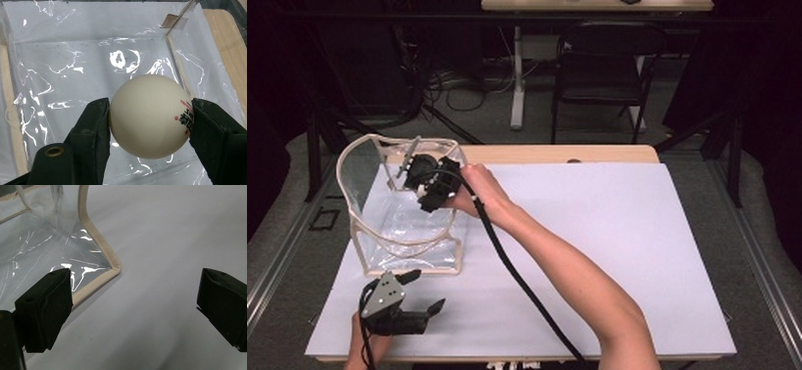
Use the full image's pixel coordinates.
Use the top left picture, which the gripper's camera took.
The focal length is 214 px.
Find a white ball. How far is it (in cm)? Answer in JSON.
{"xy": [150, 116], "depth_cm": 8.0}
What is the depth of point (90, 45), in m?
0.305
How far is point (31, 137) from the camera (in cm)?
24.6
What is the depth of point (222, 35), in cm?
40.5
